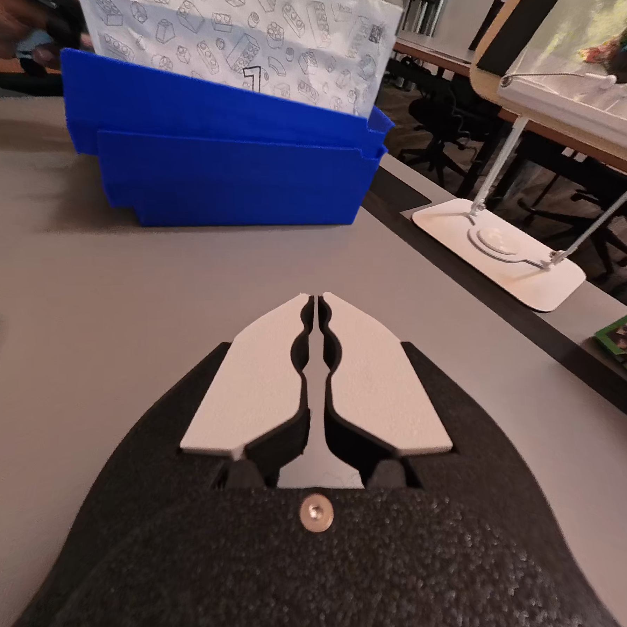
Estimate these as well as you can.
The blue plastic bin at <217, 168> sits 27.8 cm from the camera.
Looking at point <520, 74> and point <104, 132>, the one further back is point <520, 74>.
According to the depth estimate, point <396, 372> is 8.3 cm from the camera.
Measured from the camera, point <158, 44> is 23.4 cm away.
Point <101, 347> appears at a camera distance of 22.6 cm.
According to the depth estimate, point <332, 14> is 23.8 cm from the camera.
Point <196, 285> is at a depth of 28.2 cm.
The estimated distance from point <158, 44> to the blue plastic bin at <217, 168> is 9.6 cm.
